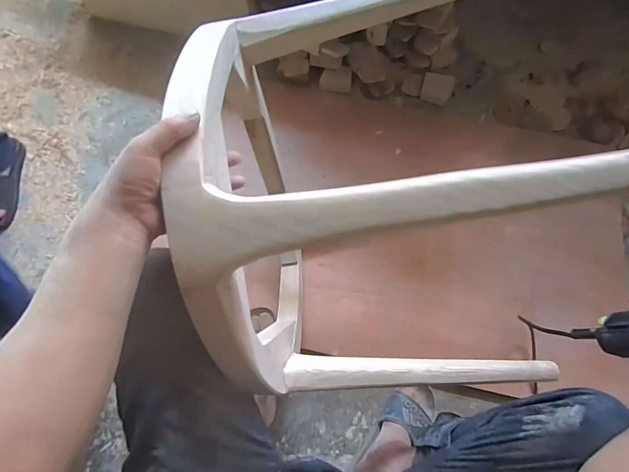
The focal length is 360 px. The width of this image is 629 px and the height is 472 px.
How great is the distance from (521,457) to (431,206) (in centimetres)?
29.9

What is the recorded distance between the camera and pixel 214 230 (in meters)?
0.342

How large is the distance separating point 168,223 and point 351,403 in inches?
23.68

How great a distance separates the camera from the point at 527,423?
388mm

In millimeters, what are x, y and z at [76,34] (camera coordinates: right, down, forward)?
(-739, -632, 1235)

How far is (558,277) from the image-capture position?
2.716 ft

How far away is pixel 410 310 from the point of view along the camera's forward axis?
2.804ft

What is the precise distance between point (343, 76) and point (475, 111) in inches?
16.22

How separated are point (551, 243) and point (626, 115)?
55.7cm

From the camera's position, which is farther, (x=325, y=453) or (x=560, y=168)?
(x=325, y=453)

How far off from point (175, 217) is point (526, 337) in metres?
0.781

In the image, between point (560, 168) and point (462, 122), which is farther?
point (462, 122)

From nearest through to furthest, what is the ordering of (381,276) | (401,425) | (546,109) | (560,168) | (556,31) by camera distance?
(560,168), (401,425), (381,276), (546,109), (556,31)

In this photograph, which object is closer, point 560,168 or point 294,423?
point 560,168

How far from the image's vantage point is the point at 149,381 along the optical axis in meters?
0.400

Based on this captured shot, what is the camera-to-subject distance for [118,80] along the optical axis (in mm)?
1163

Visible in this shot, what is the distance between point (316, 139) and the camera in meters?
1.044

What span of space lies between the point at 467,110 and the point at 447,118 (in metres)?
0.068

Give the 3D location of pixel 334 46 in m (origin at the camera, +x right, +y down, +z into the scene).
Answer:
(0.059, -0.524, 1.014)

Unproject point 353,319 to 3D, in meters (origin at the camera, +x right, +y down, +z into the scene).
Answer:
(0.092, 0.192, 0.825)

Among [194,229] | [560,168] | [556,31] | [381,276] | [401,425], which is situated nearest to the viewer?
[560,168]

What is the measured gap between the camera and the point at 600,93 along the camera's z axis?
1054 mm

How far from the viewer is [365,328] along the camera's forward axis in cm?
82.4
